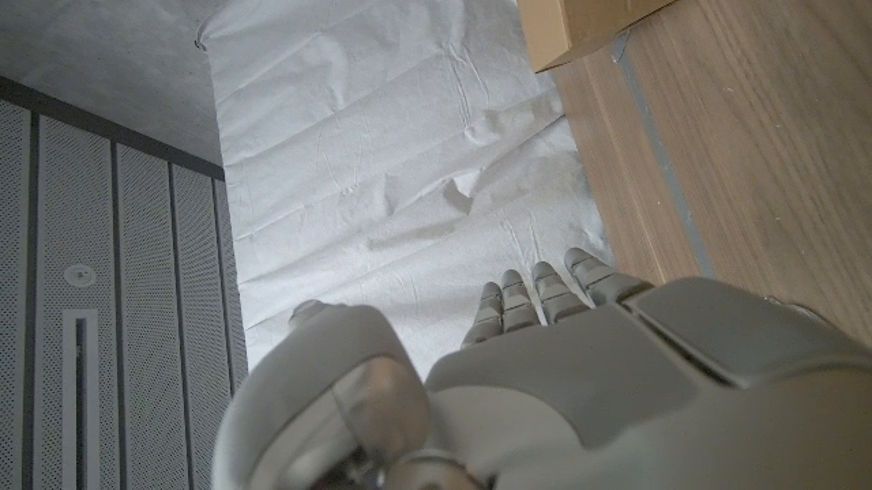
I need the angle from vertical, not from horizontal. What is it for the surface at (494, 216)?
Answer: 4°
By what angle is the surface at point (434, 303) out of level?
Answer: 86°
